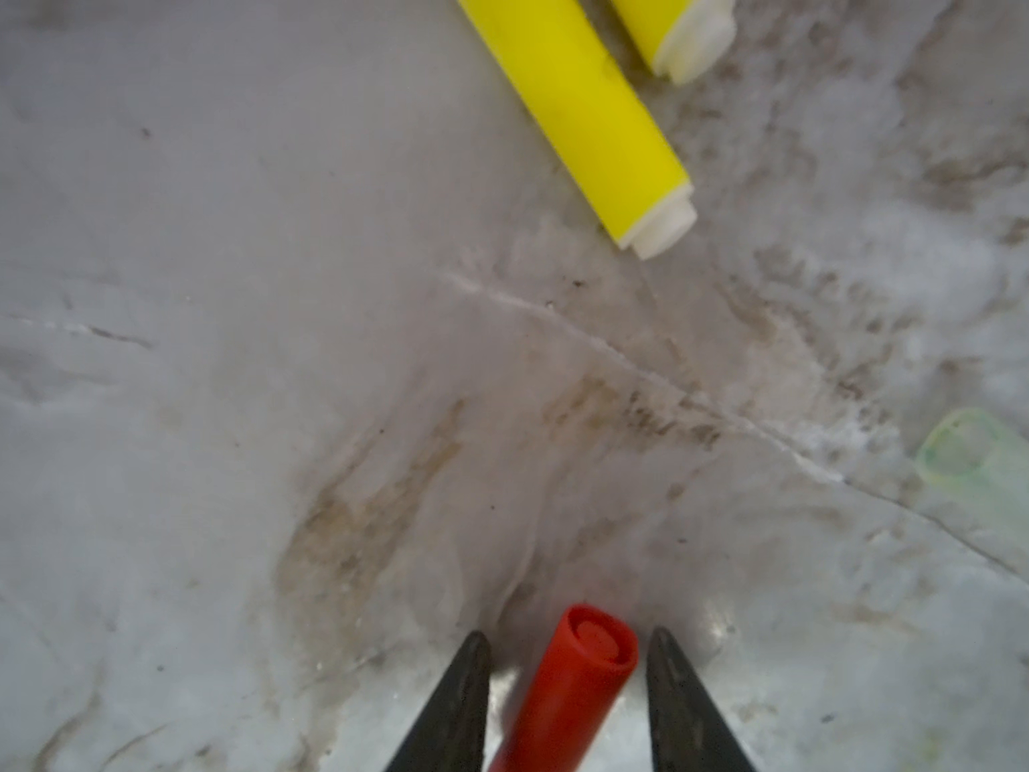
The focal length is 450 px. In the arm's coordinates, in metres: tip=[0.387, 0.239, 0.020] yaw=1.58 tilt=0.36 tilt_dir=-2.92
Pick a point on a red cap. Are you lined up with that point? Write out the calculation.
Red cap: at (588, 662)
Going straight down, the gripper lands at: (562, 655)
Offset right in the image ≈ 0.006 m
Offset up in the image ≈ 0.005 m
Image right, in the arm's axes = (cos(yaw), sin(yaw)) = (cos(1.58), sin(1.58)) = (-0.009, 1.000)
Image up, in the arm's axes = (-sin(yaw), cos(yaw)) = (-1.000, -0.009)
Move = offset right × image right + offset up × image up = 0.006 × (-0.009, 1.000) + 0.005 × (-1.000, -0.009) = (-0.005, 0.006) m
Target = tip + move = (0.387, 0.239) + (-0.005, 0.006) = (0.382, 0.245) m
Length of the move = √((-0.005)² + 0.006²) = 0.008 m
Lined up (within 0.02 m)? 0.008 < 0.02, so yes
